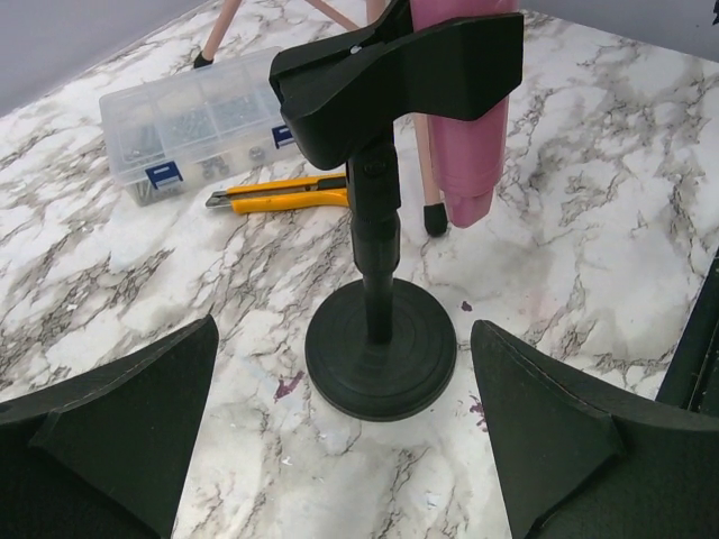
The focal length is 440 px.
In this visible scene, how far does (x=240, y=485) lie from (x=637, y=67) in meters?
0.59

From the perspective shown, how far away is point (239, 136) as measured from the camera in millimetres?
403

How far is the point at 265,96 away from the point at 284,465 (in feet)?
1.13

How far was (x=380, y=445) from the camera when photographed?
28.8 centimetres

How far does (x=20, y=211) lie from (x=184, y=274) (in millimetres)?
199

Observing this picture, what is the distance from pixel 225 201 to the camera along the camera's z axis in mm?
400

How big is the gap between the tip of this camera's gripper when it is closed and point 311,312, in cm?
20.0

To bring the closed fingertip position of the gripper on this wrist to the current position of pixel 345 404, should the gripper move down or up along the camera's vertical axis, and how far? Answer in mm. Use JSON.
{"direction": "down", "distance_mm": 68}

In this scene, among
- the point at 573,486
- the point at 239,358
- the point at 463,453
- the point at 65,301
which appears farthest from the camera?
the point at 65,301

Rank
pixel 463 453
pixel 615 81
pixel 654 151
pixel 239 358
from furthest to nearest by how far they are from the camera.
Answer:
pixel 615 81, pixel 654 151, pixel 239 358, pixel 463 453

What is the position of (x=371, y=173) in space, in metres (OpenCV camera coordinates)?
(0.003, -0.041, 0.178)

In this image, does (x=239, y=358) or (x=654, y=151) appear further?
(x=654, y=151)

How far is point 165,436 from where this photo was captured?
111mm

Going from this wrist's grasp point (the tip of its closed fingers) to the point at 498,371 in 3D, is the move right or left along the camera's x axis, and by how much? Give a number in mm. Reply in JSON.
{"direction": "right", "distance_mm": 44}

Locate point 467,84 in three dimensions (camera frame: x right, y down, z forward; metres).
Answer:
(0.034, -0.062, 0.143)

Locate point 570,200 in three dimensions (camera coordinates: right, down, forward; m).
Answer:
(0.188, -0.068, 0.398)

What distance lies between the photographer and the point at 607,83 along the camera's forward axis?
19.37 inches

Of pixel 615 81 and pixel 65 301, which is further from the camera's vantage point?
pixel 615 81

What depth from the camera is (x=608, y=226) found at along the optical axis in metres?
0.38

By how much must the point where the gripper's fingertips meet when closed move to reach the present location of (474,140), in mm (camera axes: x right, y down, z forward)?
(50, -71, 22)

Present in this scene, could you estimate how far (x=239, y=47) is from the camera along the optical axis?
57.3 centimetres

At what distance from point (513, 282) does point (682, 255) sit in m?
0.14

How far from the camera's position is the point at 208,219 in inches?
15.98

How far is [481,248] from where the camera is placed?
0.37 metres

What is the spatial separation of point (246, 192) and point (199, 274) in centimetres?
8.8

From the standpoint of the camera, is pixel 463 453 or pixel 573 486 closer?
pixel 573 486

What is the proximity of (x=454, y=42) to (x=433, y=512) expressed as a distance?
0.827 ft
